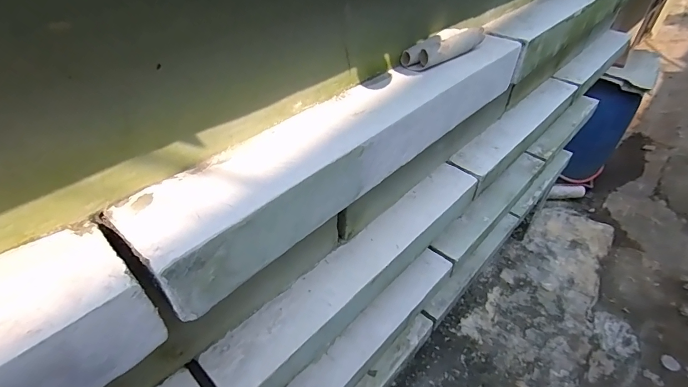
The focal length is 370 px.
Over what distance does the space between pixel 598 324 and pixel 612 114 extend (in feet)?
3.405

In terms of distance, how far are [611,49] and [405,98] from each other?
121.9 cm

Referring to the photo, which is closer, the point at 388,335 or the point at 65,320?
the point at 65,320

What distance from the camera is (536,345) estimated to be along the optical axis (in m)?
1.625

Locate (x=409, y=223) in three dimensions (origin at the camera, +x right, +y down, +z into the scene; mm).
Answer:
(119, 54, 668)

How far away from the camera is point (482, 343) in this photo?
162.4cm

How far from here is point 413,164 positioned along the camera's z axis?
2.255 ft

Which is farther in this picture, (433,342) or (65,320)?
(433,342)

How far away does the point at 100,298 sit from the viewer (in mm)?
236

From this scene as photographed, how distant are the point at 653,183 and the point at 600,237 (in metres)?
0.685

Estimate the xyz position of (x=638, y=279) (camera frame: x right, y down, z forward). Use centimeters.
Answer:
(148.0, 43.4, 184.6)

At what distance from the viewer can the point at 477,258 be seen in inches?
51.98

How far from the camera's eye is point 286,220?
0.336 metres

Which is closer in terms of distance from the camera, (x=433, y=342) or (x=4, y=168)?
(x=4, y=168)

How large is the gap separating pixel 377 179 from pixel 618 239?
2257 mm

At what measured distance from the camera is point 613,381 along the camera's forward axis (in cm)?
152.5

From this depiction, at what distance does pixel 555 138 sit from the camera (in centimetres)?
135.3

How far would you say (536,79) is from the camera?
1.015 m

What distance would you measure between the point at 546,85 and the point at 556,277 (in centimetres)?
120.3

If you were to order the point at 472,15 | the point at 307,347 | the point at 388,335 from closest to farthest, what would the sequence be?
the point at 307,347
the point at 472,15
the point at 388,335

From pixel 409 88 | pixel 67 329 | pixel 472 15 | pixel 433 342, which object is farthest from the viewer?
pixel 433 342

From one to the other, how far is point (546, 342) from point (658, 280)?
29.06 inches

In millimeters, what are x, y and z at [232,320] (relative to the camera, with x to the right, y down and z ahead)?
(-153, 174, 503)
